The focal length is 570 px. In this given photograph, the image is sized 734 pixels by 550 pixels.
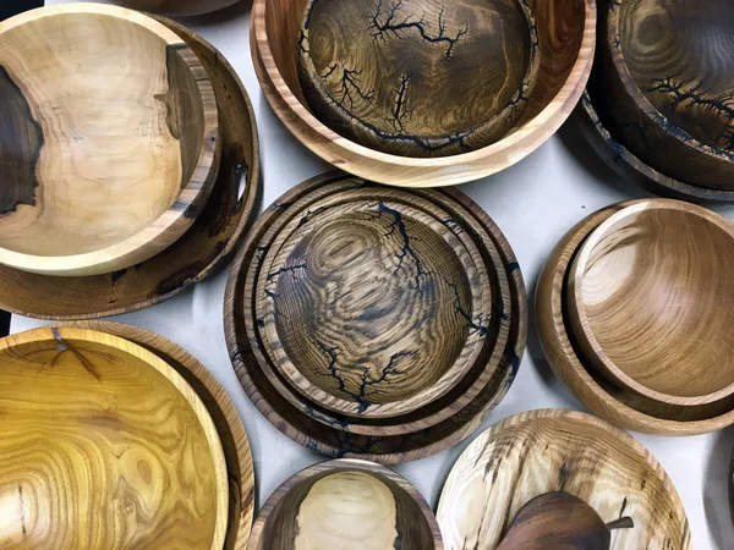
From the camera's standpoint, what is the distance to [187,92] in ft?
2.07

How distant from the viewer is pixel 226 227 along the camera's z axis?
639 millimetres

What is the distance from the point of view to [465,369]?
593 mm

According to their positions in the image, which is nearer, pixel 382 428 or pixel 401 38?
pixel 382 428

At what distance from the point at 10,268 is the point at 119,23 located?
297 mm

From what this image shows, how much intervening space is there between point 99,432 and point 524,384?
511 millimetres

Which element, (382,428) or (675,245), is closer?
(382,428)

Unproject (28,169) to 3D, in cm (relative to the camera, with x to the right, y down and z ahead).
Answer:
(-40, -13, 68)

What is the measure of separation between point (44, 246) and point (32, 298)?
6 centimetres

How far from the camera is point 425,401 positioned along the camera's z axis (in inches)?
22.5

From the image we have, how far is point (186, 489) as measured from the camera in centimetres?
62

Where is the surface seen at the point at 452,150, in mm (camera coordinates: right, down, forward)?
(89, -130, 600)

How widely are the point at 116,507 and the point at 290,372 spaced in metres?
0.27

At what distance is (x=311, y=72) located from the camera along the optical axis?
24.0 inches

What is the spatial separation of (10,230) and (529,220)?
62 centimetres

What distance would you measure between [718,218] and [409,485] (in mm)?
457

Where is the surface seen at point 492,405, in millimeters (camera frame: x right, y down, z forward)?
(130, 135, 592)

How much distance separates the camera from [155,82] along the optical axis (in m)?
0.68

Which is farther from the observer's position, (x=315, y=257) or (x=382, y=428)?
(x=315, y=257)

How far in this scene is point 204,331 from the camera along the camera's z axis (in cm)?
72

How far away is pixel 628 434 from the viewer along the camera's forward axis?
0.64m
